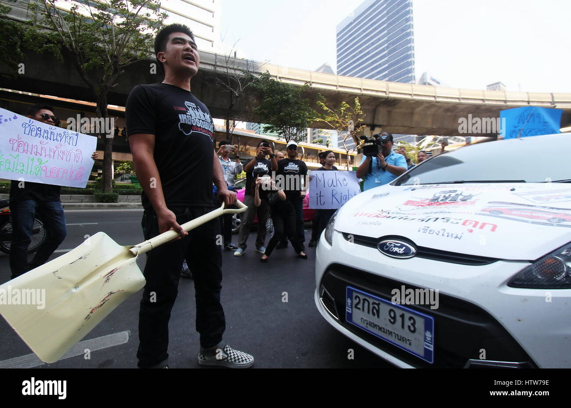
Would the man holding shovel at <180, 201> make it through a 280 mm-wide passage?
no

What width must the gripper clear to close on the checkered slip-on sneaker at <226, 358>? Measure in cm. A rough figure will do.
12 cm

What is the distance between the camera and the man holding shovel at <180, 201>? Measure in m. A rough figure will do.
1.55 m

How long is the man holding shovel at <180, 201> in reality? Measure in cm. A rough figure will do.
156 cm

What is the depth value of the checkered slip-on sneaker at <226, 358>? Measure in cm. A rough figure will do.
171 cm

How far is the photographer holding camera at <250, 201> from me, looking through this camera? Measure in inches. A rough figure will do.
164 in

